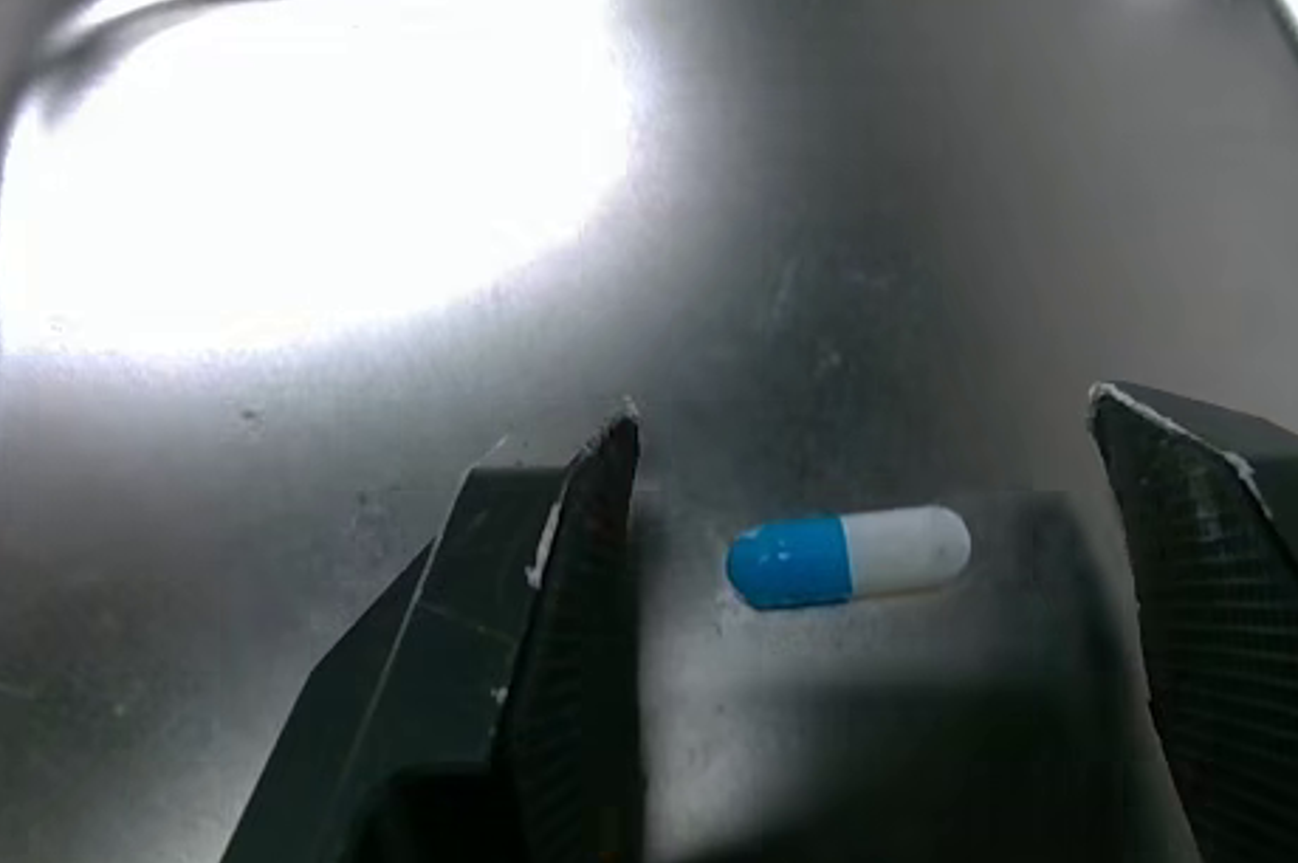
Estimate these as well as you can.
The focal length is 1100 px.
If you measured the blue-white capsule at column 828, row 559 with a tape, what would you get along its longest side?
0.023 meters
